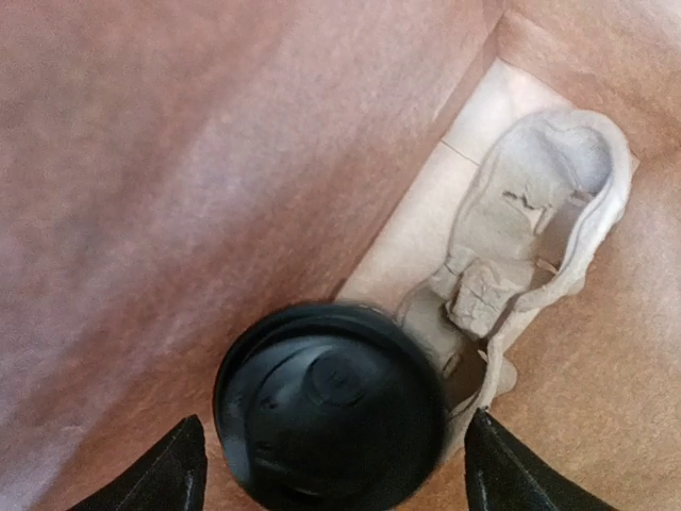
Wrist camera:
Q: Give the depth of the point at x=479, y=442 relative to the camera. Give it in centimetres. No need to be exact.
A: 8 cm, roughly.
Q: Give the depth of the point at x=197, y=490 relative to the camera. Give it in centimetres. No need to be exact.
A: 8 cm, roughly.
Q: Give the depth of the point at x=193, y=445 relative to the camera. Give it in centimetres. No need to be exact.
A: 8 cm, roughly.
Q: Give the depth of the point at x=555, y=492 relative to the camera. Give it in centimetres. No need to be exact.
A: 5 cm, roughly.
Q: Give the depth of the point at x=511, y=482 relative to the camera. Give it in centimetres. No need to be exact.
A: 6 cm, roughly.
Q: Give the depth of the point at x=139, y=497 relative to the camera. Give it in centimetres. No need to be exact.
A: 6 cm, roughly.
